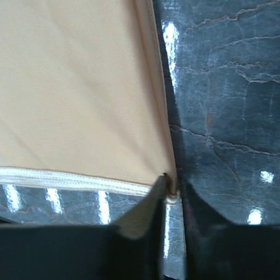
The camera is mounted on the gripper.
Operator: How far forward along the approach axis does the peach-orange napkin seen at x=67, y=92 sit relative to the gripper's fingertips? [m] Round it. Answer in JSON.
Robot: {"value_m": 0.05}
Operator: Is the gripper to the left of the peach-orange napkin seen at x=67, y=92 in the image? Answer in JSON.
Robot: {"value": false}
